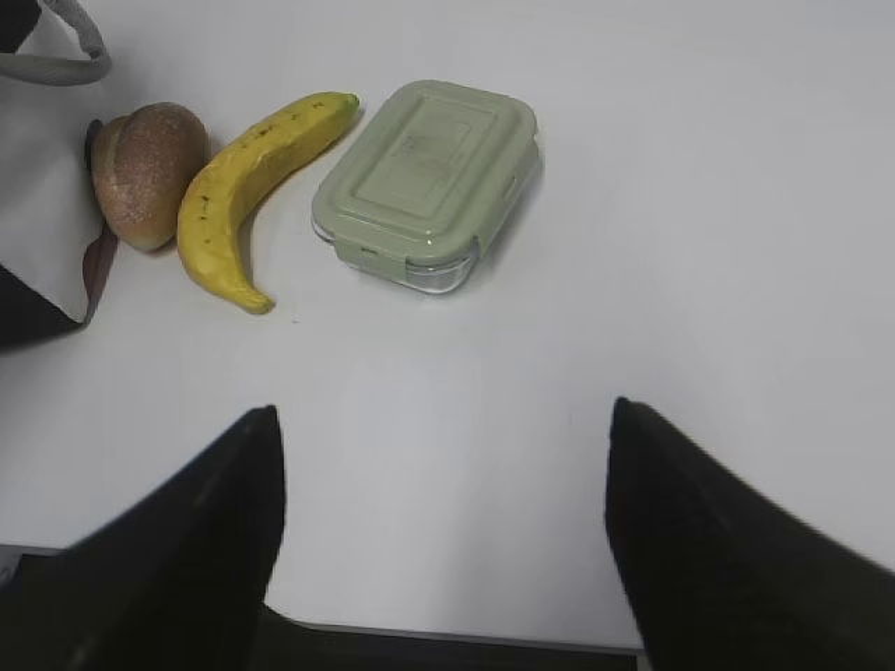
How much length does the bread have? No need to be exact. At full length, the bread measures close to 10 cm.
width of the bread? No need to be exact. Edge to edge, the bread spans 6 cm.
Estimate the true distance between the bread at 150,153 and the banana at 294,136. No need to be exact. The segment joining the bread at 150,153 and the banana at 294,136 has a length of 9 cm.
